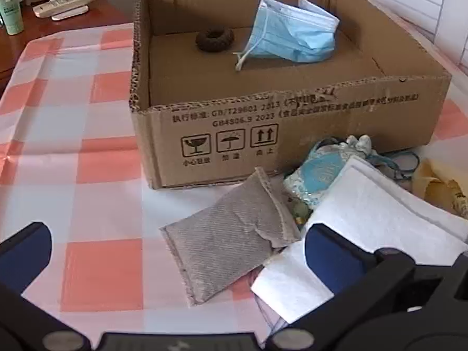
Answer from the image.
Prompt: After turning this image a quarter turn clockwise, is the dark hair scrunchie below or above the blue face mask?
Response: above

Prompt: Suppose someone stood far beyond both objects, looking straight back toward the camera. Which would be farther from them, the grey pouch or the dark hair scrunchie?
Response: the grey pouch

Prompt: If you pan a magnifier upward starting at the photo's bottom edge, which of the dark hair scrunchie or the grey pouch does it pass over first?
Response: the grey pouch

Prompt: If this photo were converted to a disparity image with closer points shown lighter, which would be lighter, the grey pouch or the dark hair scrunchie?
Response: the grey pouch

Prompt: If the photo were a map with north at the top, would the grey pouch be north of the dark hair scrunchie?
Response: no

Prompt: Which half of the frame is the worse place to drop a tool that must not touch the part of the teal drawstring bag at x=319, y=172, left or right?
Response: right

